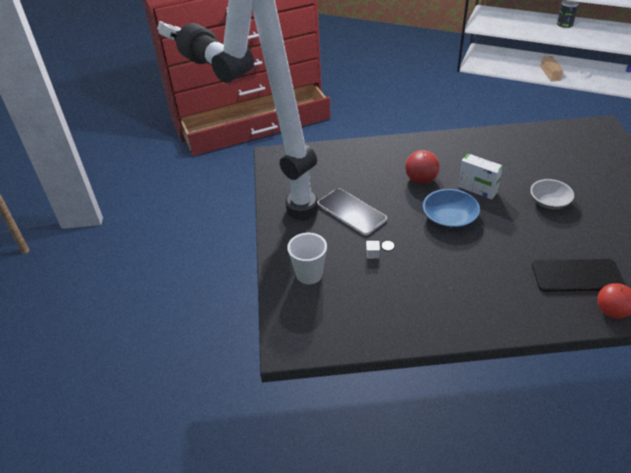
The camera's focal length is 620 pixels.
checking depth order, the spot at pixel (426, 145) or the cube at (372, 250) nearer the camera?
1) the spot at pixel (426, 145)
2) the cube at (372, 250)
2
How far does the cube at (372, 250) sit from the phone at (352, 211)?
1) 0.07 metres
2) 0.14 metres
2
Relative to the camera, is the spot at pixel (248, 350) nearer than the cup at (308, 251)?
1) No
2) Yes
1
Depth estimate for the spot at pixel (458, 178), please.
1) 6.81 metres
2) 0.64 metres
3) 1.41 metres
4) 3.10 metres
3
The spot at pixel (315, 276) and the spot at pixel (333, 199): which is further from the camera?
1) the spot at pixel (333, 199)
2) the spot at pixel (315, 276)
1
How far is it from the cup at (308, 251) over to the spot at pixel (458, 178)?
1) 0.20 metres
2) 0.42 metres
2
